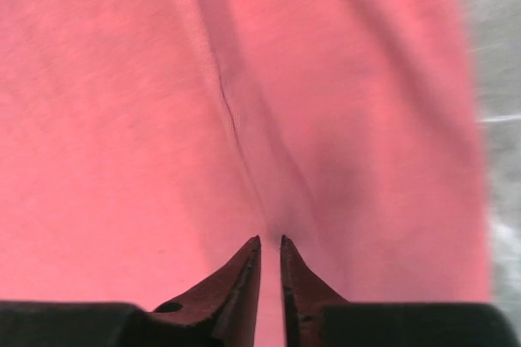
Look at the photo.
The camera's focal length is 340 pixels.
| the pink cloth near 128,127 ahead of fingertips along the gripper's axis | 4 cm |
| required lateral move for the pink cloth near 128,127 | left |
